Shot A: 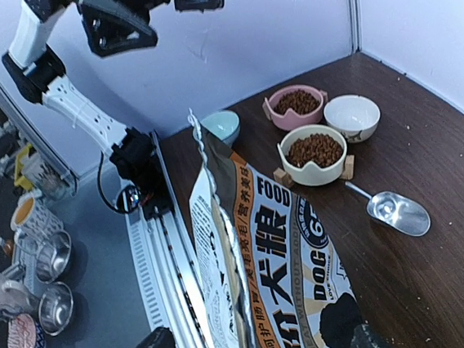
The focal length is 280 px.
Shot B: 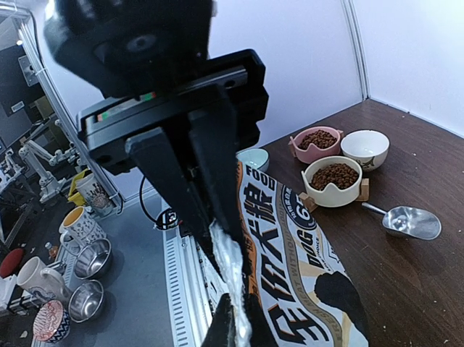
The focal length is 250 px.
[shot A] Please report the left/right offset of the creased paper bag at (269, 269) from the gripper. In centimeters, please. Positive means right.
+0.8
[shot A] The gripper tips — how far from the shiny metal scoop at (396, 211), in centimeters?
39.4
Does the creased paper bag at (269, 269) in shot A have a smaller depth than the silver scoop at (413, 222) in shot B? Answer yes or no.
Yes
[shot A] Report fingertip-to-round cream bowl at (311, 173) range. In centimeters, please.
40.4
